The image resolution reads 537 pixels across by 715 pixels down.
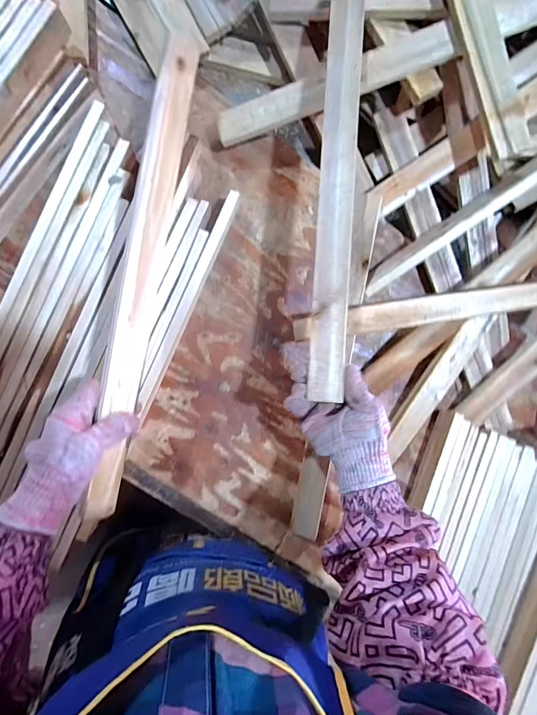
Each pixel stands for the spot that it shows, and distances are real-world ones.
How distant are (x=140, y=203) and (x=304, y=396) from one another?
0.280m

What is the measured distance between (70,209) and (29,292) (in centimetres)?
11.9

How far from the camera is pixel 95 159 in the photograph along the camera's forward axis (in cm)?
48.1

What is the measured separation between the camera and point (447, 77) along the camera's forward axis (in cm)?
51.4

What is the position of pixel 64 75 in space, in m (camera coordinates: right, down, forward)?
(-0.265, -0.368, 0.485)

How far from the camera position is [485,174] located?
0.517 metres

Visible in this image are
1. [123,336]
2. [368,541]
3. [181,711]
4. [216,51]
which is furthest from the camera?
[216,51]

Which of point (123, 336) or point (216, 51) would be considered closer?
point (123, 336)

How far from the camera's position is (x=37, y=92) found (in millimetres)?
475

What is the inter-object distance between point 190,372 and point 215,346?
0.052 metres

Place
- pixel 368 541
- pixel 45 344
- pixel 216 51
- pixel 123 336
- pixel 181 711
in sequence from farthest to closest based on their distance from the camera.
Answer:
pixel 216 51
pixel 45 344
pixel 123 336
pixel 368 541
pixel 181 711

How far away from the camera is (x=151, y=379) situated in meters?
0.490

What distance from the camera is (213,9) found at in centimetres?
49.3

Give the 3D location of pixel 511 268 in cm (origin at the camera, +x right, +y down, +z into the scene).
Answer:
(33.2, -12.1, 50.9)

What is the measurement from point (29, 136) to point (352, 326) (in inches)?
18.96

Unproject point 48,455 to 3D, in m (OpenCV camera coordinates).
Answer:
(-0.202, 0.090, 0.342)

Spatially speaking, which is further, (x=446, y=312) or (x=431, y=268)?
(x=431, y=268)

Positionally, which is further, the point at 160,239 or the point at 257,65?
the point at 257,65

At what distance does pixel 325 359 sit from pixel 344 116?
288 mm

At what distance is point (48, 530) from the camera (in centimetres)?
34.5

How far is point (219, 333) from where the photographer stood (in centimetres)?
53.9

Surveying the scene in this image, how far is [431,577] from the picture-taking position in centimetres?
33.9

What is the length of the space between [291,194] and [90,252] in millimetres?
290
